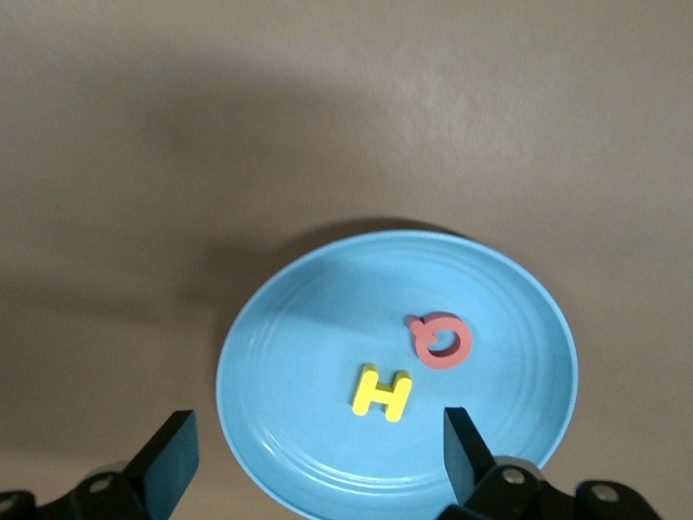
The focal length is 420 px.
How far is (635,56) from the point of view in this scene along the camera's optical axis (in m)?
0.20

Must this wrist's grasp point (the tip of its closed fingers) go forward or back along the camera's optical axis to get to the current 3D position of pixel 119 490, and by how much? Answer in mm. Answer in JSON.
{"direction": "back", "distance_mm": 63}

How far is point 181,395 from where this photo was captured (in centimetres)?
25.5

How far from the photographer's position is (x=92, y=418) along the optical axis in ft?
0.85

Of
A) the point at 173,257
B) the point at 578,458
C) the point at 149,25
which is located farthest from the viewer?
the point at 578,458

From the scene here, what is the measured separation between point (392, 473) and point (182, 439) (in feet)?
0.58

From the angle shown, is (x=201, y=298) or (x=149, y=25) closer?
(x=149, y=25)

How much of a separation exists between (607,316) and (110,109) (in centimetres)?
28.8

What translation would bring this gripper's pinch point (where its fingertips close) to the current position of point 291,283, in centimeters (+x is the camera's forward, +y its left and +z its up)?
(5.2, 1.9, 4.9)

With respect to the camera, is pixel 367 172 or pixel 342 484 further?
pixel 342 484

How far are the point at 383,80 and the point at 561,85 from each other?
8.6 cm

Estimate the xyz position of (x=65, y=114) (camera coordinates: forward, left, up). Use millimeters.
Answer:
(201, 137, 71)

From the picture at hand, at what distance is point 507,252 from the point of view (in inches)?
8.95

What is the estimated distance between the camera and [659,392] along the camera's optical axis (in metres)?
0.26

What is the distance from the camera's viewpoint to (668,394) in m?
0.26

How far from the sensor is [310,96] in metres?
0.20

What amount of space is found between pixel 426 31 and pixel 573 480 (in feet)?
0.96

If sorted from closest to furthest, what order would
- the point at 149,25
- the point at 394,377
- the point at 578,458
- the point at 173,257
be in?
the point at 149,25 < the point at 173,257 < the point at 394,377 < the point at 578,458

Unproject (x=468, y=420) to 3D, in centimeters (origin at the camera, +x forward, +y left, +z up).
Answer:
(13.5, -3.9, -5.1)

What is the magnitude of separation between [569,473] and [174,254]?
0.29m

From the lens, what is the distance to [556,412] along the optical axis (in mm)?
236

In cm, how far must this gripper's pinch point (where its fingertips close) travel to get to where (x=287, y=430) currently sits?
10.6

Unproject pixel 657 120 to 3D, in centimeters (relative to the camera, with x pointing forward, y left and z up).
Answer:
(20.6, -15.3, 7.0)

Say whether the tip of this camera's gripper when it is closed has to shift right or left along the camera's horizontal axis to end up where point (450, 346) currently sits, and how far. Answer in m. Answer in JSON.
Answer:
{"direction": "right", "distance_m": 0.069}

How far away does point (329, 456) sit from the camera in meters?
0.26

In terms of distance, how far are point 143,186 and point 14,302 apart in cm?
10.4
